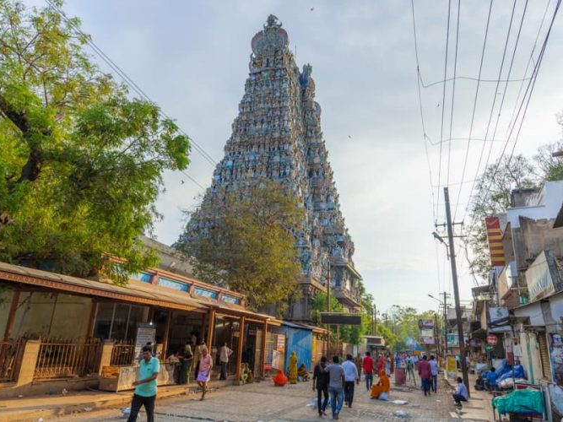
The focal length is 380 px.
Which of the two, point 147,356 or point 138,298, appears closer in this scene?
point 147,356

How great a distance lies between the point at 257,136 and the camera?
180ft

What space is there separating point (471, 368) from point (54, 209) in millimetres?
37662

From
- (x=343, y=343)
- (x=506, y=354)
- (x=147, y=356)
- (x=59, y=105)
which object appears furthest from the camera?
(x=343, y=343)

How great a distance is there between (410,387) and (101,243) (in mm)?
17495

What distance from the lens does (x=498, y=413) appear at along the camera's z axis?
1066 centimetres

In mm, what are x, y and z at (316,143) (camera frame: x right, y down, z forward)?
(6208, -11908, 67042)

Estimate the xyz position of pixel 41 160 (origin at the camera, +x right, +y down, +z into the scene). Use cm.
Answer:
(-629, -132, 1007)

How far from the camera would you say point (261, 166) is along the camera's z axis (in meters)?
51.4

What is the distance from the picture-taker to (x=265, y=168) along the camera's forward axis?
51.6 metres

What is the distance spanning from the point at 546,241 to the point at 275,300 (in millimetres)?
17435

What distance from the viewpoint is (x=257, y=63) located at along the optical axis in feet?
206

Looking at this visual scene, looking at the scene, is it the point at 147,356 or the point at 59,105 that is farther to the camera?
the point at 59,105

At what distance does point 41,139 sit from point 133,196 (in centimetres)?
259

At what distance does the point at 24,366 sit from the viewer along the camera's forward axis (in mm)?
9443

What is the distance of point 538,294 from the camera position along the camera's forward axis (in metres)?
13.0

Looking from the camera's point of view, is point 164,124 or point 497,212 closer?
point 164,124

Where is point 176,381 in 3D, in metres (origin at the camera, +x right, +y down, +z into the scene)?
(-3.83, 6.25, 14.01)

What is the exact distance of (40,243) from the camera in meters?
11.7

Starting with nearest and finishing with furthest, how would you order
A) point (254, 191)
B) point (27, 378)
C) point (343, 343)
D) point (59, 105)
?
point (27, 378), point (59, 105), point (254, 191), point (343, 343)

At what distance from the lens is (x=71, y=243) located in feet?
39.7

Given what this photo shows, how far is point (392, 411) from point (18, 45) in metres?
15.2

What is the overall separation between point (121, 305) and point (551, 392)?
1397cm
